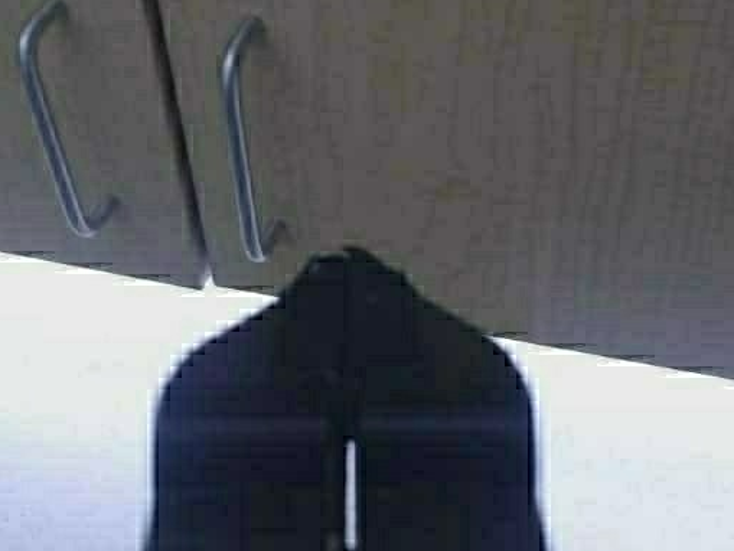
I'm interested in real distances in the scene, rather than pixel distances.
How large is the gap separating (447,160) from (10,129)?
0.193 metres

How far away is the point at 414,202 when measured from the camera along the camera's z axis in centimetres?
36.5

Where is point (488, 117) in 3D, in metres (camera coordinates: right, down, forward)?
(0.044, -0.057, 0.331)

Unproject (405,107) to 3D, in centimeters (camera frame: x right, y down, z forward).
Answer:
(1.4, -6.2, 34.1)

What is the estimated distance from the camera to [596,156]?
1.081ft

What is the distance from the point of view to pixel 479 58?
0.317 meters

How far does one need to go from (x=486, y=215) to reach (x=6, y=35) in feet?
0.673

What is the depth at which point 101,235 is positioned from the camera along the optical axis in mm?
429

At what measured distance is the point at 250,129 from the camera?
36.6 centimetres

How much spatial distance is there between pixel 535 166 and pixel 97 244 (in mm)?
211

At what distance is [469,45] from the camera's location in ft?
1.033

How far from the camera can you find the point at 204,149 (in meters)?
0.377

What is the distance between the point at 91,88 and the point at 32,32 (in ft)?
0.137

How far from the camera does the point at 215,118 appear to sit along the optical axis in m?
0.365

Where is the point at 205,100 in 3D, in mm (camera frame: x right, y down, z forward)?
(-63, -69, 361)

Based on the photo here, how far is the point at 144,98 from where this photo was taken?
37.1 cm
